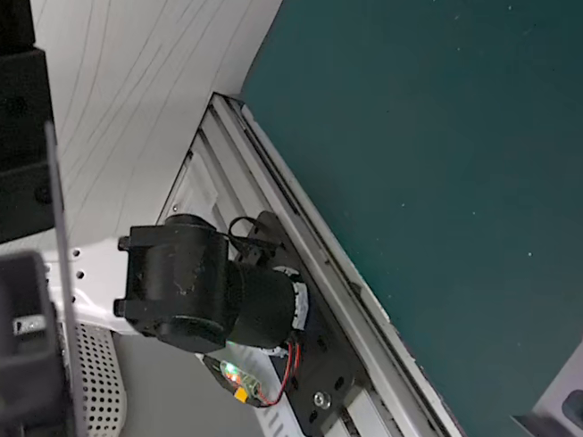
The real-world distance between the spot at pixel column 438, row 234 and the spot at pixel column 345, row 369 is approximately 0.103 m.
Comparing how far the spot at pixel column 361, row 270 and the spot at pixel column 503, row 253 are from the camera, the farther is the spot at pixel column 361, row 270.
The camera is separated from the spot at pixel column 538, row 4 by 0.416 m.
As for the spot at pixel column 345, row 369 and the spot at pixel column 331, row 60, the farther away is the spot at pixel column 331, row 60.
